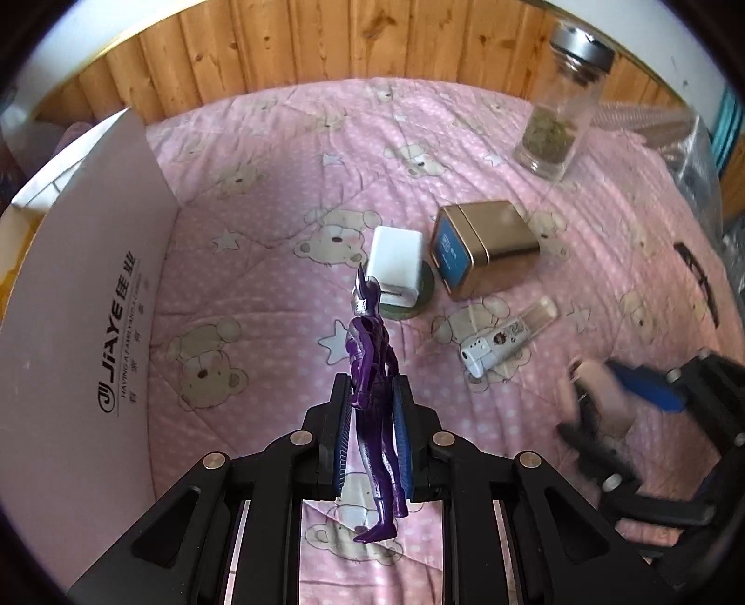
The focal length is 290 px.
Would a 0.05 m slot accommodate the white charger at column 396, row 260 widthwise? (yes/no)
yes
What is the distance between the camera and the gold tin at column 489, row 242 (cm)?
14.6 cm
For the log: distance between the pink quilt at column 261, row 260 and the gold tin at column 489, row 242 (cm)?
15.0 cm
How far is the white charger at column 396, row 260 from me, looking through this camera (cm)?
15.8 cm
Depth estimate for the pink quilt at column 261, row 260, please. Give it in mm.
193 mm
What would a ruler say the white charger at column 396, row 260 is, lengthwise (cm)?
4.6 cm
